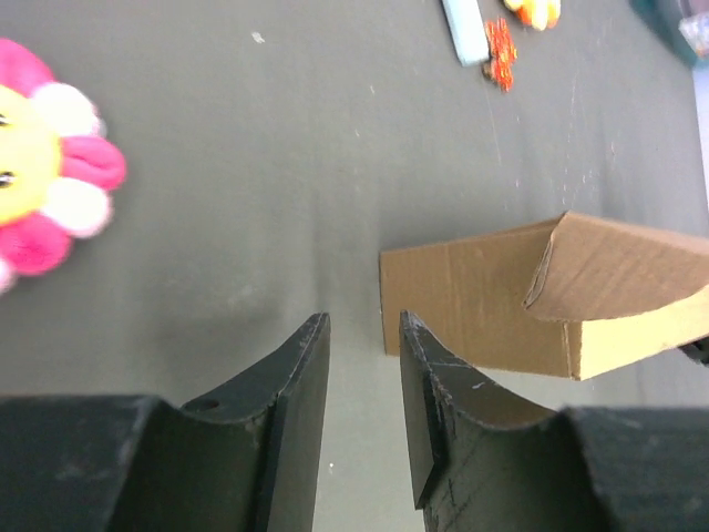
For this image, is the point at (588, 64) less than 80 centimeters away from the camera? Yes
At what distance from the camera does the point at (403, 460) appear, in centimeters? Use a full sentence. Seen from the camera, the point at (403, 460) lies at a depth of 21.2 centimeters.
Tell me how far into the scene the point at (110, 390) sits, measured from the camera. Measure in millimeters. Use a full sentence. The z-distance from the camera to the point at (110, 390) is 136 millimeters.
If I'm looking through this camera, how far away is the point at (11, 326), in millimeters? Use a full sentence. The point at (11, 326) appears at a camera distance of 123 millimeters.
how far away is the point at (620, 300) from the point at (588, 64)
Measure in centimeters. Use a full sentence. The distance of the point at (588, 64) from the point at (620, 300) is about 36.9 centimeters.
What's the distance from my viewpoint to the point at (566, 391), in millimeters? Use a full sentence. Seen from the camera, the point at (566, 391) lies at a depth of 317 millimeters.
